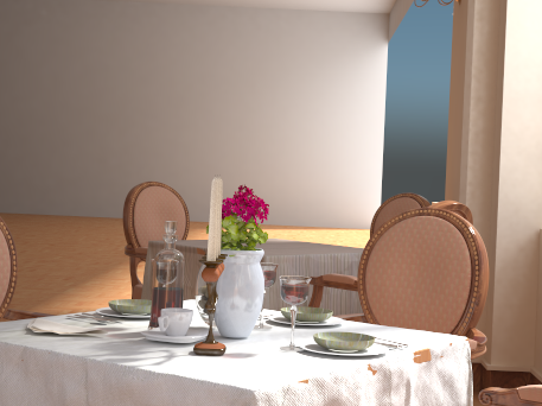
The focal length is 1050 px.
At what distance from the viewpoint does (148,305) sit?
7.93 feet

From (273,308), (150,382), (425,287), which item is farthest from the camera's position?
(273,308)

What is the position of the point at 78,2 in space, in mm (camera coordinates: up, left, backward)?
(3698, 3548, -19510)

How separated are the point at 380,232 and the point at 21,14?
17652mm

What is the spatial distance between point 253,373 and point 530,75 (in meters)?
3.41

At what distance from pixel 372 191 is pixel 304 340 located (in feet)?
57.0

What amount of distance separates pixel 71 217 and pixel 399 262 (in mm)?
16538

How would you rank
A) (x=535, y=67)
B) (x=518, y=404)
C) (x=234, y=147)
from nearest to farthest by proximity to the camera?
(x=518, y=404)
(x=535, y=67)
(x=234, y=147)

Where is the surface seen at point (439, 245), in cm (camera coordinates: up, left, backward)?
(-11, -46, -285)

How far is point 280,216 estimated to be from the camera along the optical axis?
63.9ft

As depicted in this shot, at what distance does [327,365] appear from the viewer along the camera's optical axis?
1859mm

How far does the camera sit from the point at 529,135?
482 centimetres

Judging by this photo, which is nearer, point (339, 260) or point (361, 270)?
point (361, 270)

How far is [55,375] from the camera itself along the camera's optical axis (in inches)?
74.0

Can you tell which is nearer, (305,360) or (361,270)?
(305,360)

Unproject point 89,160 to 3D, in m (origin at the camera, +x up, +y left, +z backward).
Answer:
(0.78, 3.35, -19.59)

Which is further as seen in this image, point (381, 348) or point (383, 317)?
point (383, 317)

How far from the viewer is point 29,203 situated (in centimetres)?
1966

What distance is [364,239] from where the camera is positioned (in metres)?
16.4

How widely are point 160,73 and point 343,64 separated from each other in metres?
3.38

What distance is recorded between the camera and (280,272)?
4186 millimetres

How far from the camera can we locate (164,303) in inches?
83.1

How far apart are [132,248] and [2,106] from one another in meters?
15.3
